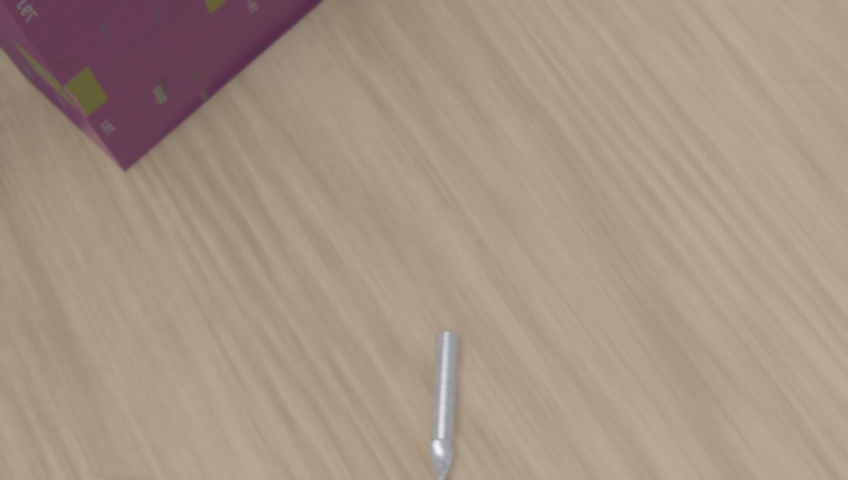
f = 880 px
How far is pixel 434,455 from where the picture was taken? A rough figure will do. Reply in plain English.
Its depth is about 28 centimeters.

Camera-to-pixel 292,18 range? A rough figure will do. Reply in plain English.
Roughly 33 centimeters.

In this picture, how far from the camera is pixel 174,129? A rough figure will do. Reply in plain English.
It's about 32 centimeters away.

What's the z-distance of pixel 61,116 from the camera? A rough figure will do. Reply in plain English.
Looks like 32 centimeters.

